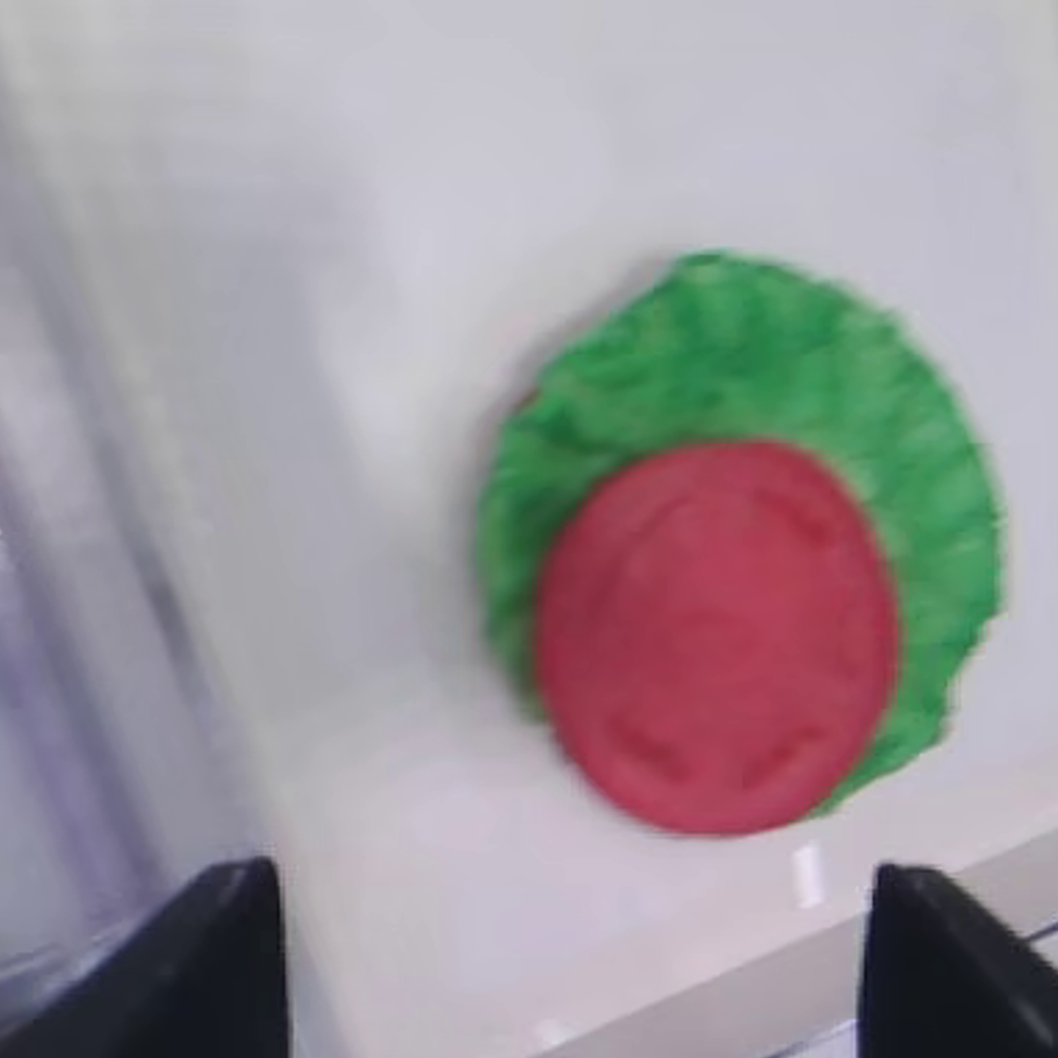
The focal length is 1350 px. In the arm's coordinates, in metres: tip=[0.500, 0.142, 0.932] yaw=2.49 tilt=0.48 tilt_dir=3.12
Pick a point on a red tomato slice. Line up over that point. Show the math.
Red tomato slice: at (715, 624)
Where the gripper would land: (258, 684)
Offset right in the picture ~ 0.077 m
Offset up in the picture ~ 0.012 m
Picture right, in the arm's axes = (cos(yaw), sin(yaw)) = (cos(2.49), sin(2.49)) = (-0.795, 0.606)
Picture up, in the arm's axes = (-sin(yaw), cos(yaw)) = (-0.606, -0.795)
Move = offset right * picture right + offset up * picture up = 0.077 * (-0.795, 0.606) + 0.012 * (-0.606, -0.795) = (-0.068, 0.037) m
Target = tip + move = (0.500, 0.142) + (-0.068, 0.037) = (0.432, 0.179) m
Distance to move = sqrt((-0.068)**2 + 0.037**2) = 0.077 m
Lined up already (within 0.02 m)? 0.077 >= 0.02, so no
